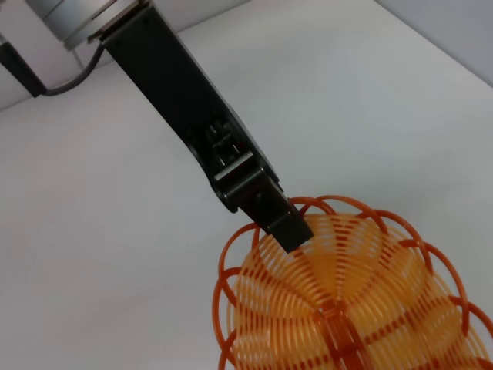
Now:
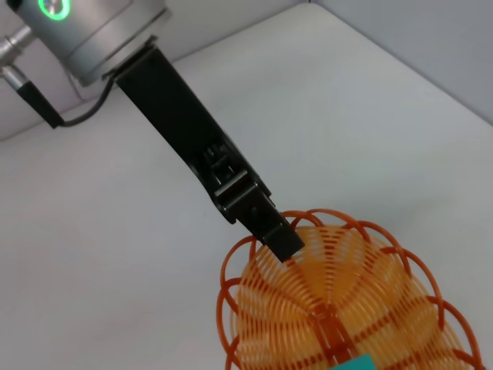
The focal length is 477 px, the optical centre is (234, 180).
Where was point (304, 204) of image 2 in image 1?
[312, 188]
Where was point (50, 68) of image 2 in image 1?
[48, 35]
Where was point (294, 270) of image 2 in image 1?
[301, 261]
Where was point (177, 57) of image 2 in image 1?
[184, 26]
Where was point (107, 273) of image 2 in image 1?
[102, 253]
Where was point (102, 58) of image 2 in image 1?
[88, 17]
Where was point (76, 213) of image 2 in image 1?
[72, 188]
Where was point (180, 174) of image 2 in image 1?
[182, 152]
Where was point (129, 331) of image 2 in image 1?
[122, 314]
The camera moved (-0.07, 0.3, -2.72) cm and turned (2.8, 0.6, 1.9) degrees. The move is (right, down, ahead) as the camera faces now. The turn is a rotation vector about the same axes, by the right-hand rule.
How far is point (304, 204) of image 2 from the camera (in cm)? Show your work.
Same point in image 1: (312, 188)
Lens distortion: small
With the camera's turn undone = (312, 188) rotated by (-2.8, -0.6, -1.9) degrees = (308, 209)
Shift in y = 209 − 204 = 5 px, too small to triangulate
Estimated depth ≈ 48.5 cm
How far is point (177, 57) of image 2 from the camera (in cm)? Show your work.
Same point in image 1: (184, 26)
Lens distortion: small
With the camera's turn undone = (184, 26) rotated by (-2.8, -0.6, -1.9) degrees = (175, 53)
Shift in y = 53 − 57 = -4 px, too small to triangulate
Estimated depth ≈ 72.7 cm
